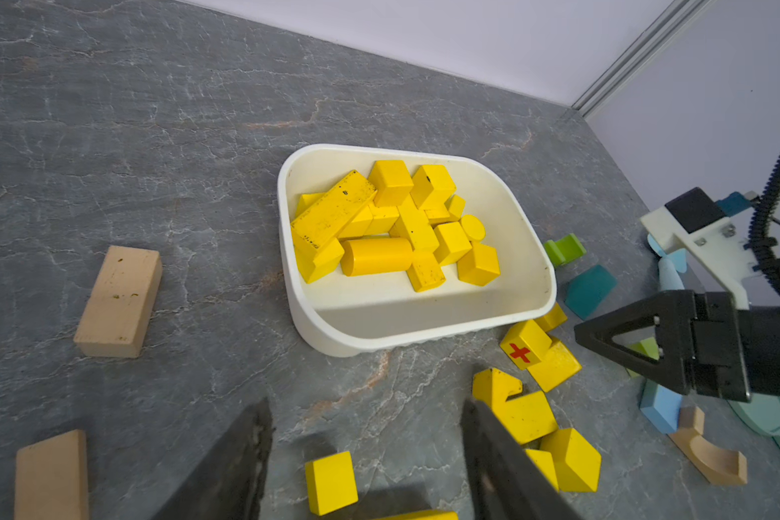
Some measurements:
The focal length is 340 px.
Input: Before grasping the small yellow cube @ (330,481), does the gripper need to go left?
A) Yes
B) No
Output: A) Yes
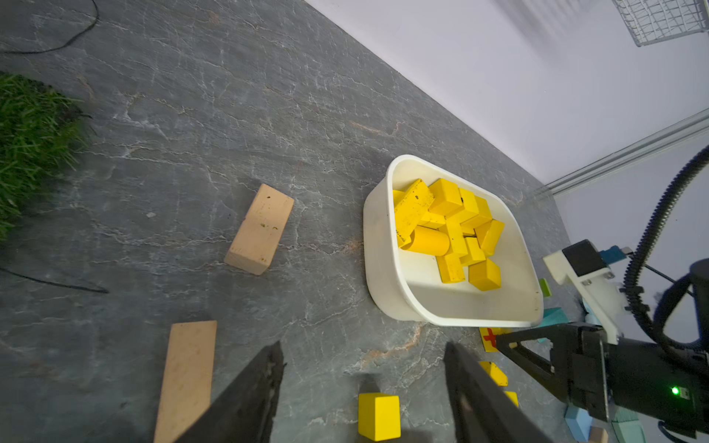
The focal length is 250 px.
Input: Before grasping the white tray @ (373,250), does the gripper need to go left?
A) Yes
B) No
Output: B) No
